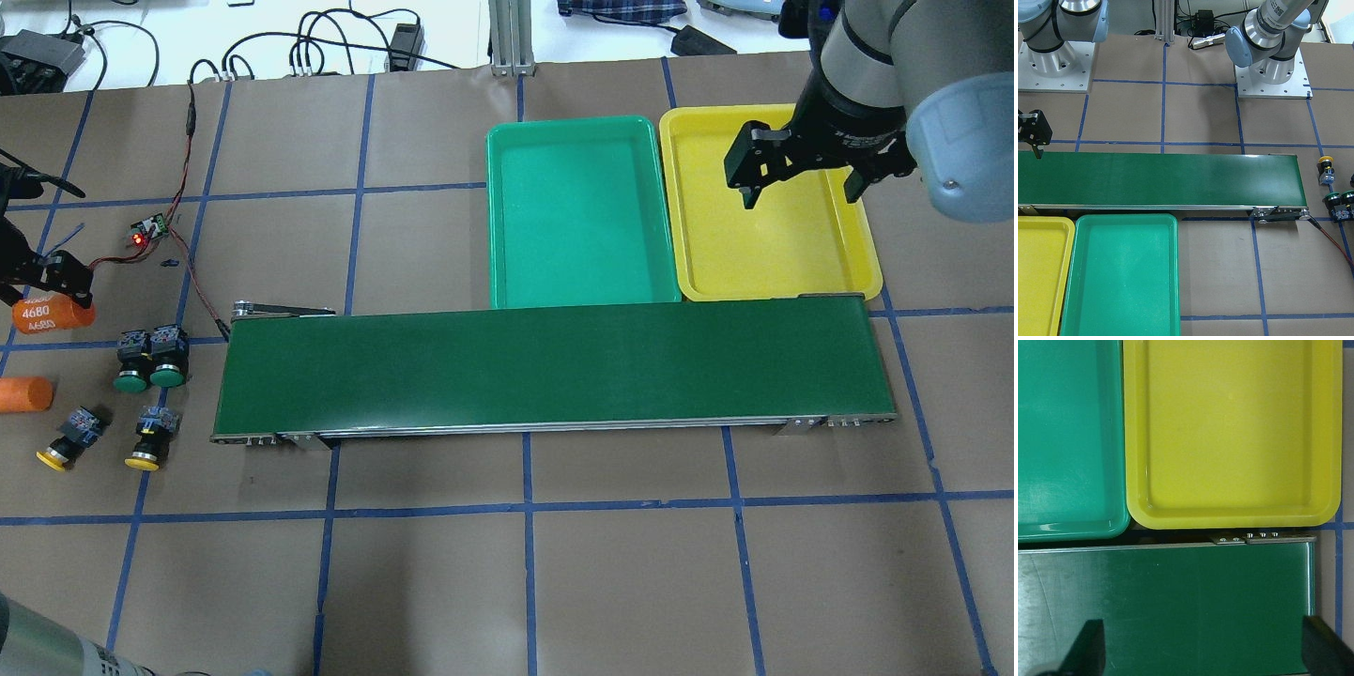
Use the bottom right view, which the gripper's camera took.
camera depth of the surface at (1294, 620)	14.6 in.
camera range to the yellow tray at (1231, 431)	16.6 in.
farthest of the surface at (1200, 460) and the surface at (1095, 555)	The surface at (1200, 460).
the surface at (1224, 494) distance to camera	16.7 in.
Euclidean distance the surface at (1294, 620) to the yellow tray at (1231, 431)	9.4 in.
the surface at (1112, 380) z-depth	15.3 in.
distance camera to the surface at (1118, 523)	15.6 in.
